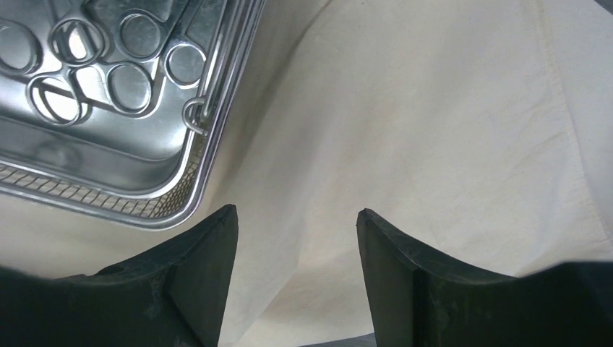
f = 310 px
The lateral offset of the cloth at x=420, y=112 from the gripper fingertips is 89 millimetres right.
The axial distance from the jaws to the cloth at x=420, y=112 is 101 millimetres.
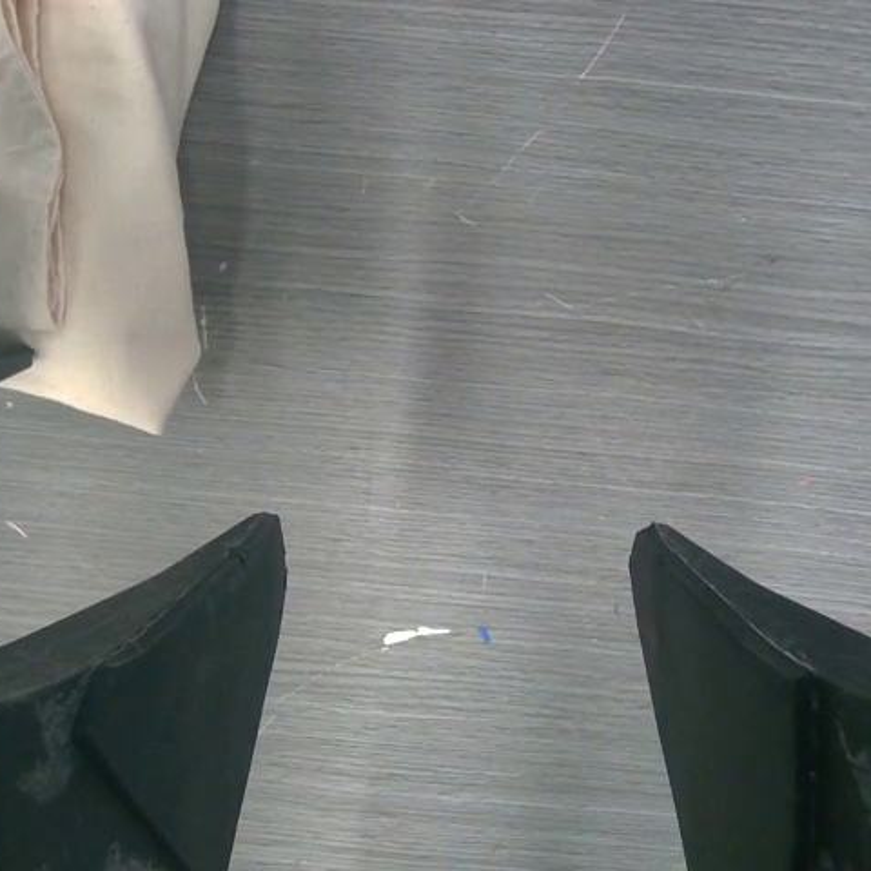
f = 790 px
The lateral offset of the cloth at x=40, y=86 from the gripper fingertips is 117 millimetres left.
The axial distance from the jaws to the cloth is 135 millimetres.
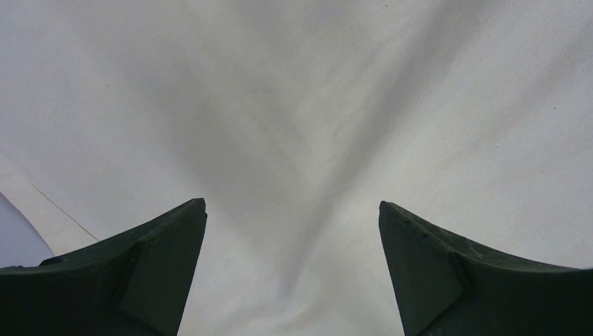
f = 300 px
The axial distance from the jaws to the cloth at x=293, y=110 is 89 millimetres.
